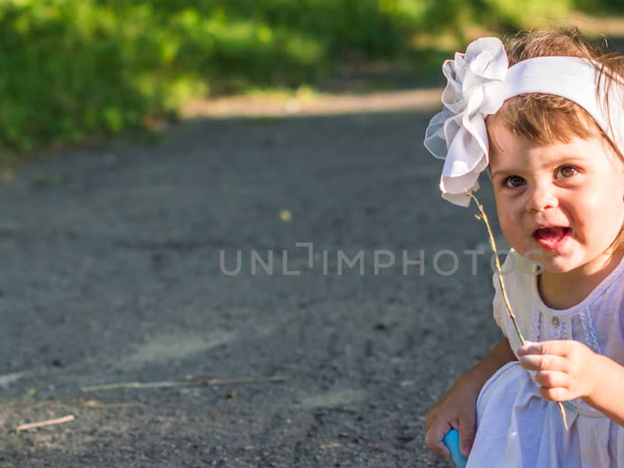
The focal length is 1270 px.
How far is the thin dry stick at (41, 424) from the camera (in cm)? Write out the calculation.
Edges: (15, 429), (74, 417)
Actual size ≈ 16.0 cm
Apparent size = √((74 − 15)² + (429 − 417)²) = 60 px
Distance from the camera = focal length × actual size ÷ apparent size = 1270 × 16.0 ÷ 60 = 338.7 cm
